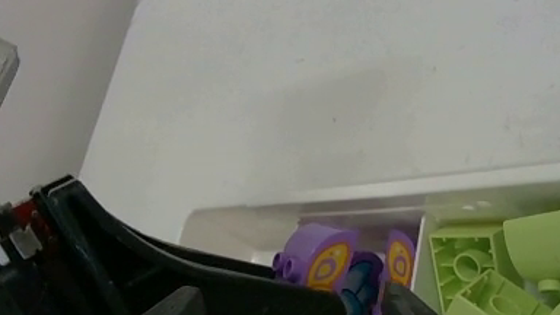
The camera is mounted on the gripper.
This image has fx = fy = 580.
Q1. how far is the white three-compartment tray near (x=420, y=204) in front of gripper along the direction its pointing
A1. I'd say 8.9 centimeters.

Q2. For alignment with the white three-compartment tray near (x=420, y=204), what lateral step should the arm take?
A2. 5.4 centimeters right to line up with the white three-compartment tray near (x=420, y=204).

